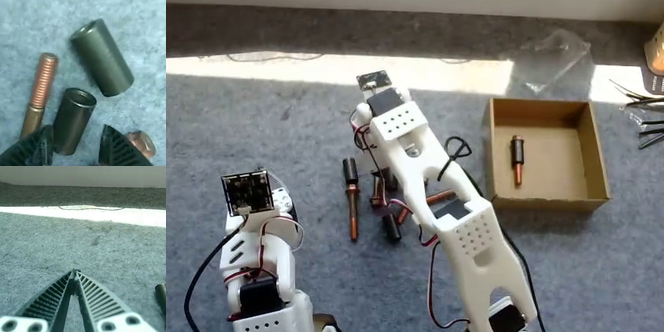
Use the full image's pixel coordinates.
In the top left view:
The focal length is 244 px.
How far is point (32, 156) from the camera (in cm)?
10.4
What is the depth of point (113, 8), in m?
0.115
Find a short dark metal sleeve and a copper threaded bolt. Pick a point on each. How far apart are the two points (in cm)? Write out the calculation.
Short dark metal sleeve: at (73, 120), depth ≈ 12.5 cm
Copper threaded bolt: at (37, 93), depth ≈ 12.7 cm
Offset across the image ≈ 2.3 cm
Depth offset = 12.7 - 12.5 = 0.2 cm
Total distance = √(offset across the image² + depth offset²) = √(2.3² + 0.2²) = 2.3 cm
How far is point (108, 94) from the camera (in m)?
0.118
